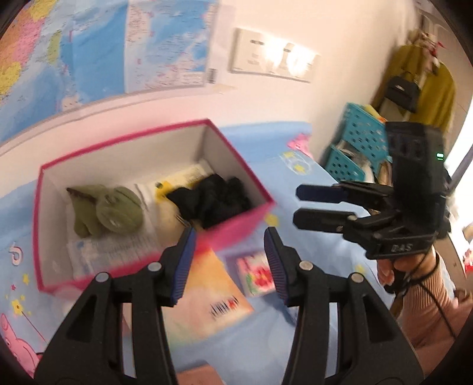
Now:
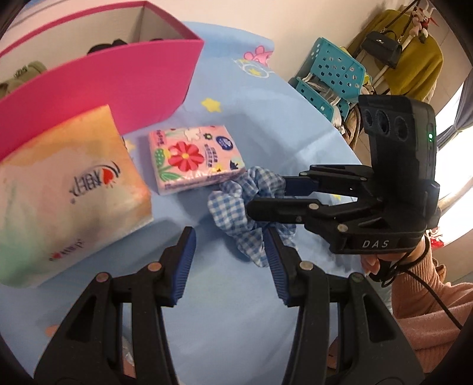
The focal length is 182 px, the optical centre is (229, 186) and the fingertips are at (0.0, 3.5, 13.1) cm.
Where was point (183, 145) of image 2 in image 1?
[261, 269]
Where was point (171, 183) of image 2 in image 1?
[257, 294]
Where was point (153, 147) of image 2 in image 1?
[242, 271]
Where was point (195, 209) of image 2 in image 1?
[271, 300]
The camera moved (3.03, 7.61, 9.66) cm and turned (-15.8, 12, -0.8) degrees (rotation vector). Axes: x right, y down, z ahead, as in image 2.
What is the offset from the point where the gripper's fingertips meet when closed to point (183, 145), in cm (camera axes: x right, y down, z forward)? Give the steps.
In image 1: (261, 269)
Lens distortion: too large to triangulate
Depth by eye ≈ 14.0 cm
Right of the camera ≈ -3.7 cm
Down from the camera ≈ -3.3 cm
Offset = (right, down, depth) - fingertips = (-3.7, -3.3, 14.0) - (0.0, 3.5, 13.1) = (-3.7, -6.8, 0.9) cm
Is that point where the fingertips would close? no
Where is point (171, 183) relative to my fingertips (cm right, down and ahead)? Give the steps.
In image 1: (257, 294)
Lens distortion: too large to triangulate
Depth by eye ≈ 12.6 cm
Right of the camera = (x - centre x) × depth / focal length = (171 - 229) × 12.6 / 182 = -4.0 cm
Down from the camera = (y - centre y) × depth / focal length = (183 - 186) × 12.6 / 182 = -0.2 cm
Offset = (right, down, depth) - fingertips = (-4.0, -0.2, 12.6) - (0.0, 3.5, 13.1) = (-4.0, -3.7, -0.5) cm
Is that point where the fingertips would close? no
